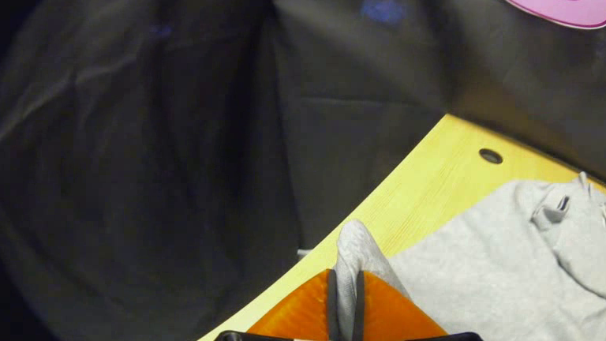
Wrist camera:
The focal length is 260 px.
Does the point at (535, 206) lie farther from the camera than the point at (456, 180)? Return a boolean.
Answer: false
What distance separates the point at (511, 252) from the camera? (in millimetres)
Answer: around 200 millimeters
Find out if the point at (508, 242) is farther than 160 millimeters from the camera
Return a boolean.
Answer: true
How far off is the point at (413, 273) from whoever took this picture? (in millimetres)
Answer: around 215 millimeters
How far does the point at (375, 81) lie from the point of view of this shot? (in millimetres)
Answer: around 520 millimeters
The point at (548, 271) — depth? (in millimetres)
Answer: around 157 millimeters
